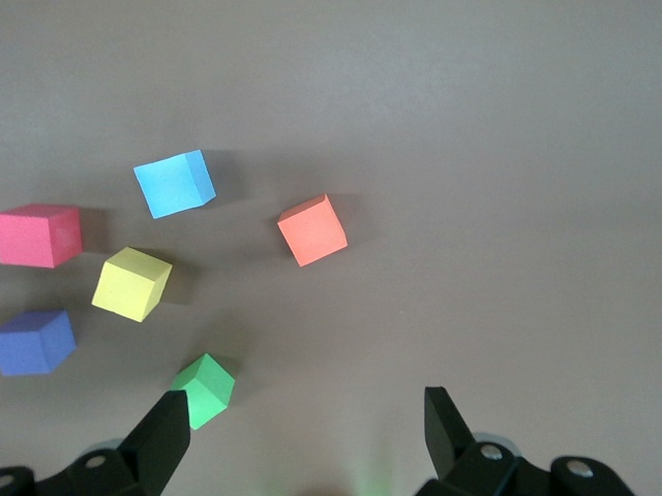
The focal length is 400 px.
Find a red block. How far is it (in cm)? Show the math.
Position in the image: (39, 235)
Endpoints: (41, 205), (41, 266)
Size in the image = 266 − 205 = 61 px
Physical size ≈ 7.5 cm
Depth = focal length × physical size / size in the image = 400 × 7.5 / 61 = 49.2 cm
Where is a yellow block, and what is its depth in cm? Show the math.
Position in the image: (131, 281)
Endpoints: (119, 314), (142, 254)
Size in the image = √((142 − 119)² + (314 − 254)²) = 64 px
Physical size ≈ 8.1 cm
Depth = focal length × physical size / size in the image = 400 × 8.1 / 64 = 50.6 cm
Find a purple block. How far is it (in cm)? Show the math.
Position in the image: (37, 341)
Endpoints: (35, 311), (38, 373)
Size in the image = √((38 − 35)² + (373 − 311)²) = 62 px
Physical size ≈ 8.4 cm
Depth = focal length × physical size / size in the image = 400 × 8.4 / 62 = 54.2 cm
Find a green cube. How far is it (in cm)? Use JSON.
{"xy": [205, 381], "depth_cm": 53.1}
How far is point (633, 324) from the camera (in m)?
0.58
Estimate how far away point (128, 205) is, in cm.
50.6
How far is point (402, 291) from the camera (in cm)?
55.6
